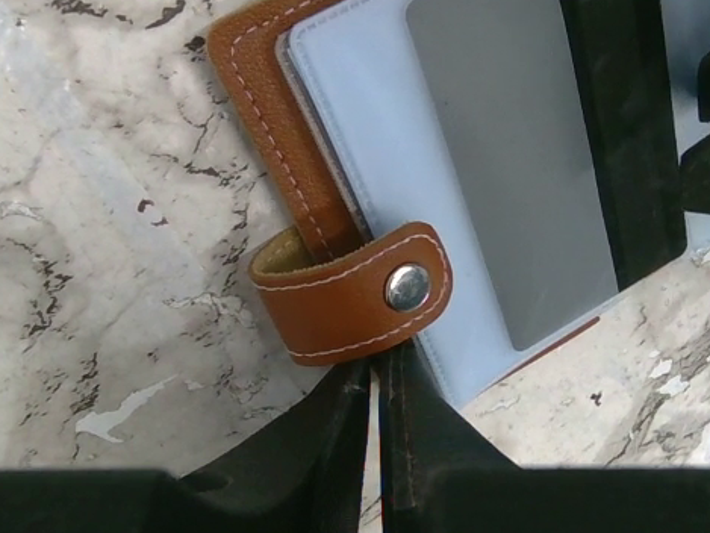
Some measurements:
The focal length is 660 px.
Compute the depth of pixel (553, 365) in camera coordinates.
approx. 7.0 inches

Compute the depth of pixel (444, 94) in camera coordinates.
approx. 4.9 inches

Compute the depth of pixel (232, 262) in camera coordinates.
approx. 5.2 inches

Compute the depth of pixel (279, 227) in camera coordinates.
approx. 5.3 inches

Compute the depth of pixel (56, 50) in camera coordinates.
approx. 4.3 inches

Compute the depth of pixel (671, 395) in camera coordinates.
approx. 7.9 inches

